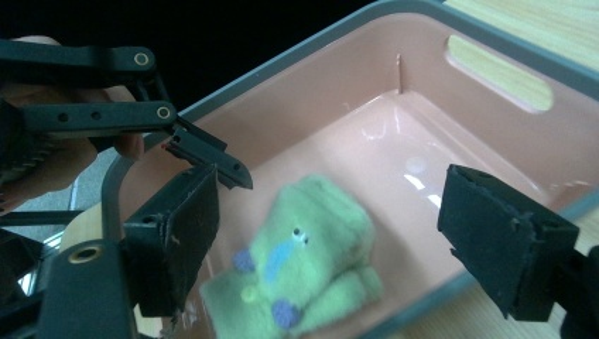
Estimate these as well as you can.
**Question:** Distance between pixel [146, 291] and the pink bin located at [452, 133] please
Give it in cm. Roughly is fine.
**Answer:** 25 cm

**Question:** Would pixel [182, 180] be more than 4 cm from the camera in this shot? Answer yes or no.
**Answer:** Yes

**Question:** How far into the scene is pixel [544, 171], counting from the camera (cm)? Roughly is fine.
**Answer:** 19 cm

